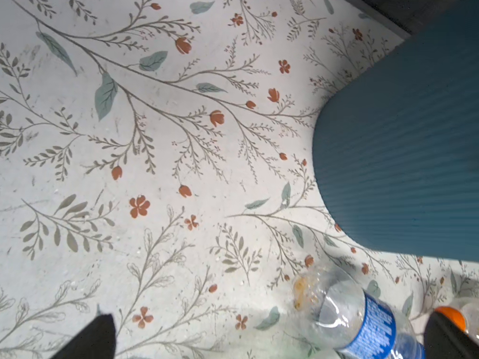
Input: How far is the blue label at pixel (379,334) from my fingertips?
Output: 229 millimeters
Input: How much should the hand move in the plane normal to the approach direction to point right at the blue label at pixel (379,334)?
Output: 99 millimeters to the right; 169 millimeters down
